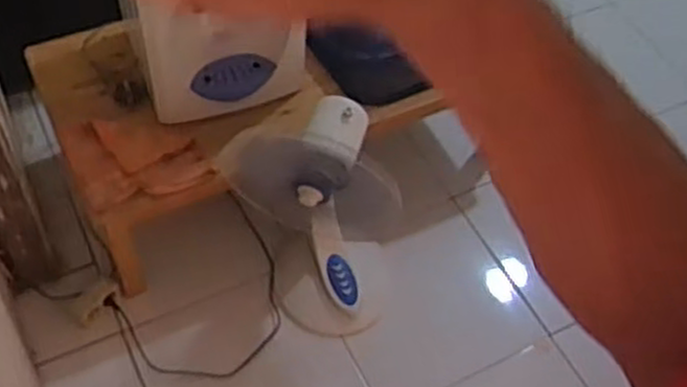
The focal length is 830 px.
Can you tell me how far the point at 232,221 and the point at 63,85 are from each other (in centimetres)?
44.7

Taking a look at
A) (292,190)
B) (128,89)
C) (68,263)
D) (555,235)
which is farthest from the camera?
(68,263)

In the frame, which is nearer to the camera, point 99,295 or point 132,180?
point 132,180

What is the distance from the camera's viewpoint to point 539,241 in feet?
1.006

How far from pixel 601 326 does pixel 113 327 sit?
1.500 meters

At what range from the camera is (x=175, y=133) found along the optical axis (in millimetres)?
1633

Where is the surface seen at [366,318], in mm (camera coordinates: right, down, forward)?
(46, 251, 1681)

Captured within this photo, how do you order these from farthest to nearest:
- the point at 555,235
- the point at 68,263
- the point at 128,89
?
the point at 68,263 > the point at 128,89 > the point at 555,235

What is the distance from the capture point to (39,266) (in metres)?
1.686

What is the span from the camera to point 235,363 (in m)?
1.730

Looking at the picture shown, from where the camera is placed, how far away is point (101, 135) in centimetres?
161.5

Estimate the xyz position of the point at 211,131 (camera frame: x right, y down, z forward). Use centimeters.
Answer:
(-25.5, -12.0, 161.4)

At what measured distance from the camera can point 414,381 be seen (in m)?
1.616

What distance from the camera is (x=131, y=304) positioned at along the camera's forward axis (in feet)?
5.717

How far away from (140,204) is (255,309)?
0.363m

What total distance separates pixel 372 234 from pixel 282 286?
24.6 centimetres

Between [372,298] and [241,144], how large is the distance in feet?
1.379

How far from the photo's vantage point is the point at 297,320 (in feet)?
5.716

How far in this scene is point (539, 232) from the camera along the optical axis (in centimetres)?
30.1

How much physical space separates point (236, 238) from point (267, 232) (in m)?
0.066

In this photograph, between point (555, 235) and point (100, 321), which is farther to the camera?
point (100, 321)

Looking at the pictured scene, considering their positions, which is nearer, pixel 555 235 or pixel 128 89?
pixel 555 235

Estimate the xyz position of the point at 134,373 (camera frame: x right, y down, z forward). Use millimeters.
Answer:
(-413, 356, 1661)
